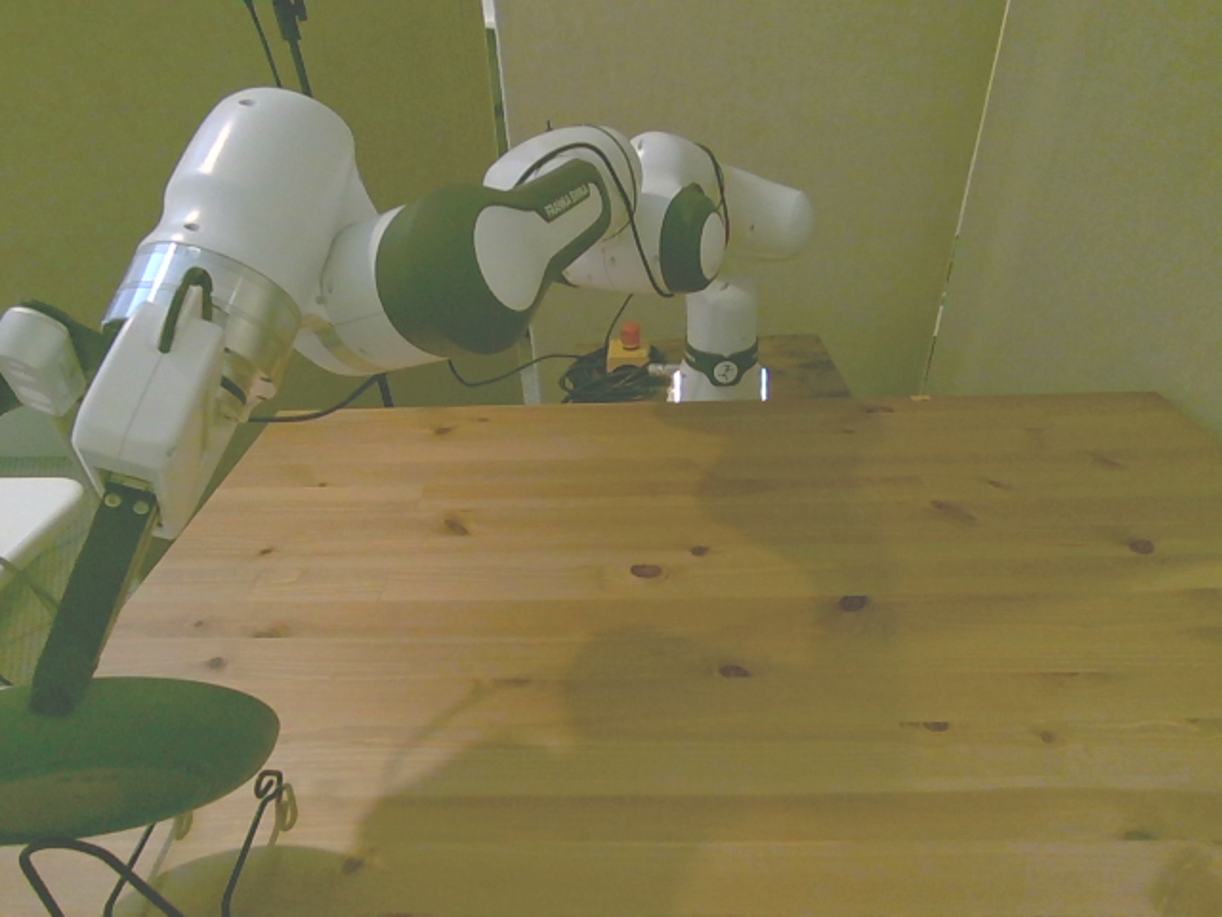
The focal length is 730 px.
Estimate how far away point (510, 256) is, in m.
0.417
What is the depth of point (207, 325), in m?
0.315
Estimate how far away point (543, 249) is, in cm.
46.3
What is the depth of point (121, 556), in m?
0.341
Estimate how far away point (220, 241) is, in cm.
37.3
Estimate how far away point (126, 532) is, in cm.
34.3
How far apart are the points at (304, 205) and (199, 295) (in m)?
0.107
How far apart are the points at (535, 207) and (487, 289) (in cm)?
9.1
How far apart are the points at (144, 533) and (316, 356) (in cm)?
16.6
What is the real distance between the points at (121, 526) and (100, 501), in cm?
1.4
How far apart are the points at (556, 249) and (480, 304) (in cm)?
10.2
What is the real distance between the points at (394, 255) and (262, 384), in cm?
10.1
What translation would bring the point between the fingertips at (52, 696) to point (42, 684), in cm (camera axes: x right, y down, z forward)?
0.1, -0.7, -0.7
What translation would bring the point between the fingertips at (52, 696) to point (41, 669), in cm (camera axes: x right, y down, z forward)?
0.0, -1.4, -0.7
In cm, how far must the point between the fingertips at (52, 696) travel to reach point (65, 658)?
2.0
